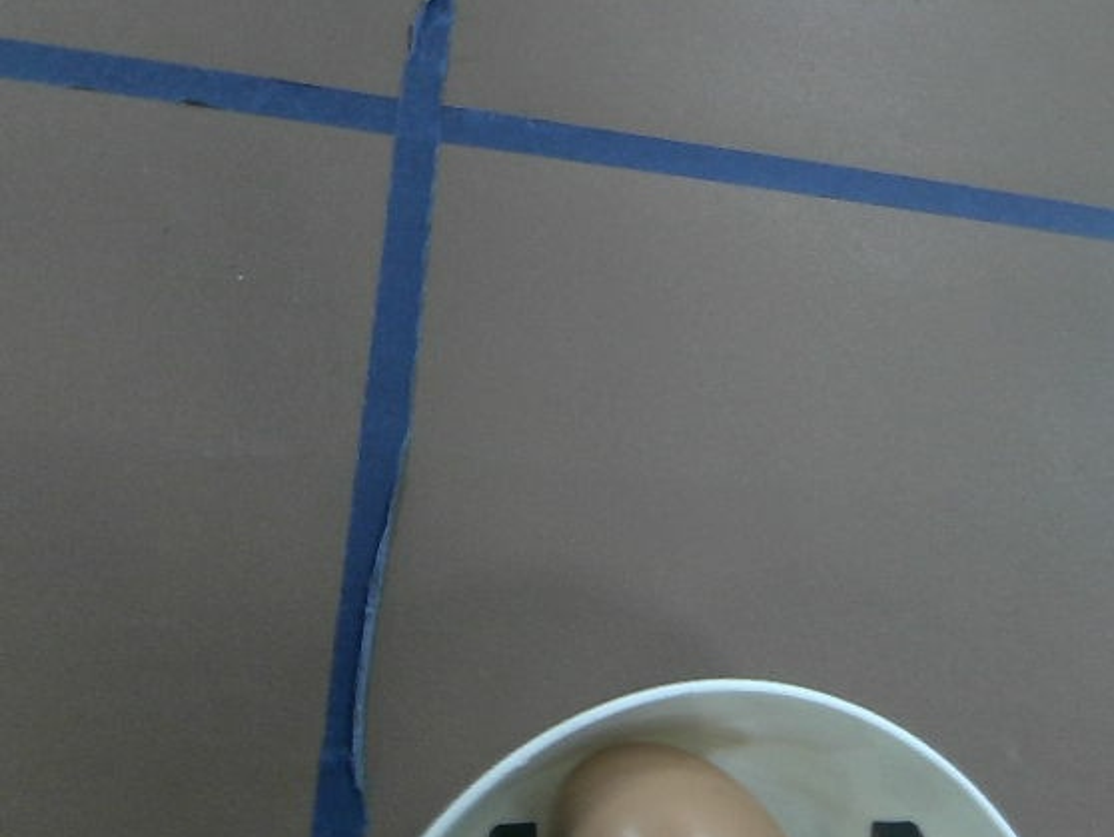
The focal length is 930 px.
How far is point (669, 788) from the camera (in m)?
0.15
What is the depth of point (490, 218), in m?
0.21
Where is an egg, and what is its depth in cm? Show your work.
Location: (635, 792)
Opposite edges: (559, 793), (749, 793)
Apparent span = 749 - 559 = 190 px
Actual span: about 3.2 cm
Distance from the camera = focal length * actual span / apparent span = 930 * 3.2 / 190 = 15.7 cm
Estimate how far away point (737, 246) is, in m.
0.23
